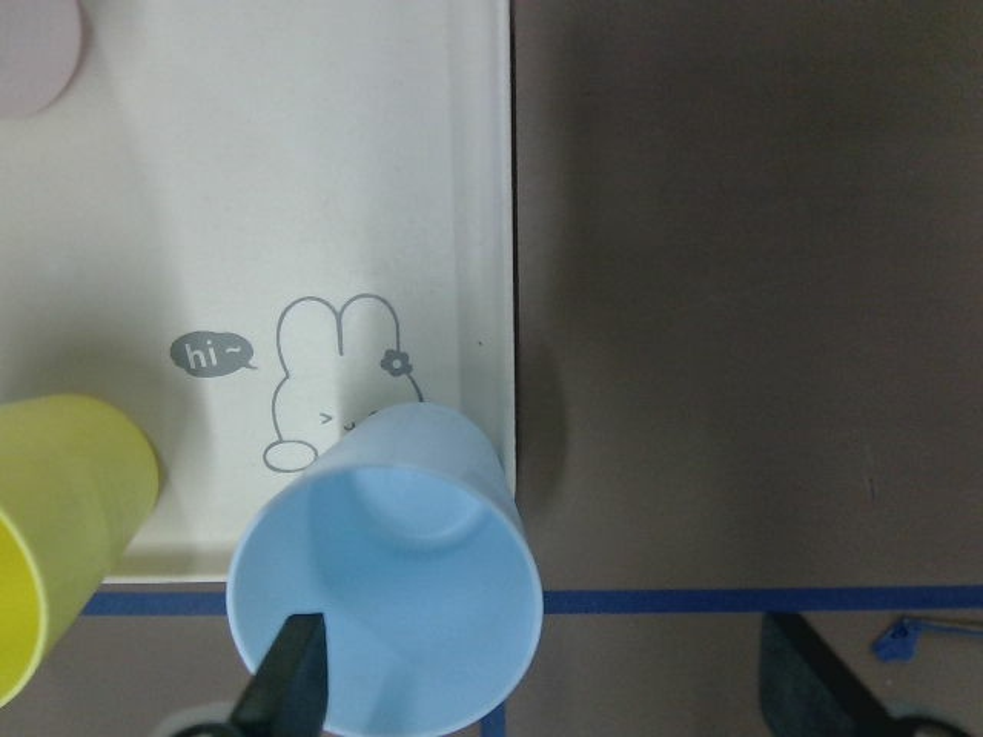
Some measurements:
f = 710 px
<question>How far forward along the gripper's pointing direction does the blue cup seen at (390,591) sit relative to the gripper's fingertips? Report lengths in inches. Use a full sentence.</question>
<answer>Counting only the direction the gripper points, the blue cup seen at (390,591) is ahead of the jaw tips by 2.8in.</answer>
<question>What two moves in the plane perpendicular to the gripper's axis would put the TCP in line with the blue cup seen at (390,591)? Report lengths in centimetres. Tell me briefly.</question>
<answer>Go 4.7cm to the left and 2.3cm down.</answer>
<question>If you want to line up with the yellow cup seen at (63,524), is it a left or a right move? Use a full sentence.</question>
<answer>For alignment with the yellow cup seen at (63,524), the direction of travel is left.</answer>
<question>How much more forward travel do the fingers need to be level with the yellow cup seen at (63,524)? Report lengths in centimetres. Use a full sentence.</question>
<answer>Moving straight along its axis, the tool tip reaches the level of the yellow cup seen at (63,524) after 2.7cm.</answer>
